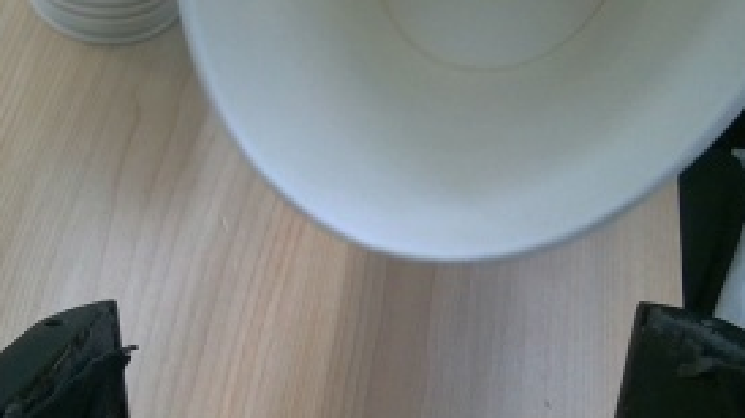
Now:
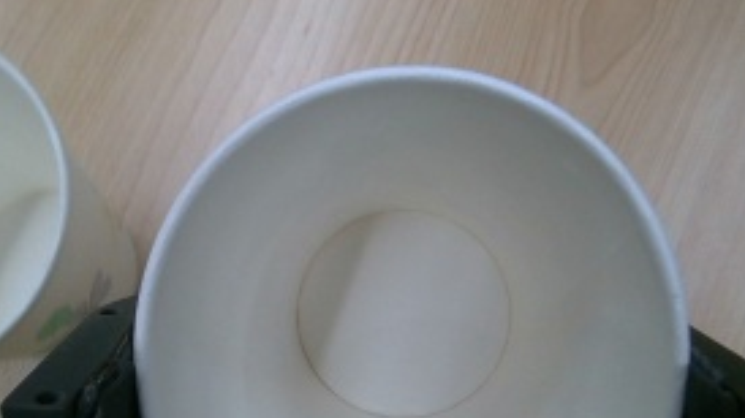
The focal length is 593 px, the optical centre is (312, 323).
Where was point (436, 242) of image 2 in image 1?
out of view
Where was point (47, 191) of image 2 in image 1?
out of view
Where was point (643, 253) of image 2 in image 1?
out of view
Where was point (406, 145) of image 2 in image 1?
out of view
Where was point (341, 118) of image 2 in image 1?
out of view
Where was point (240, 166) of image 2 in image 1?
out of view
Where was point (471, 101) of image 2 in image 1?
out of view
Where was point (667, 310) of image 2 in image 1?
out of view
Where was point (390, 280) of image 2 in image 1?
out of view
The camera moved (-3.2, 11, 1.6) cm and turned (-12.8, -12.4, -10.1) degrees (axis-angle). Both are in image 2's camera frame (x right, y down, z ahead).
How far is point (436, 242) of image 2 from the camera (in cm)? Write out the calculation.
Match in image 1: out of view, so can't triangulate
Estimated depth: about 13.2 cm
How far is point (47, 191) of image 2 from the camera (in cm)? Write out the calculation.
Match in image 1: out of view, so can't triangulate
Estimated depth: about 19.5 cm
